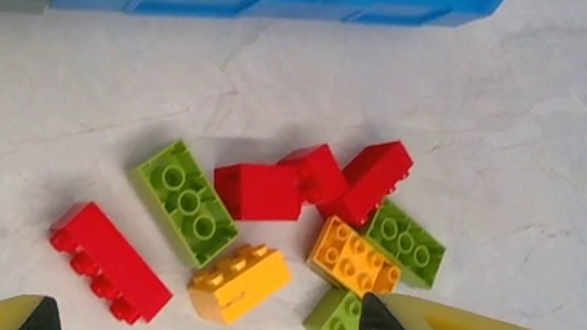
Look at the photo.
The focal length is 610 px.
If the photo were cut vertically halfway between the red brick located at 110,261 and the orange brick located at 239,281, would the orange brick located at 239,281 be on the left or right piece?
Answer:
Right.
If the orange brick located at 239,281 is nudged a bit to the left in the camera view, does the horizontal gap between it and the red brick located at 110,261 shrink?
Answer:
Yes.
